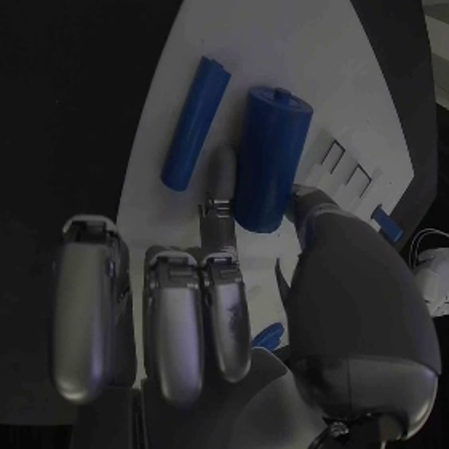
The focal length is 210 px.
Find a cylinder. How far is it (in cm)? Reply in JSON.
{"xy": [275, 127], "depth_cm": 9.3}
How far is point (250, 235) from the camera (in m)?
0.17
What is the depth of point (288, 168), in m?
0.10
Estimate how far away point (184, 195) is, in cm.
12.2
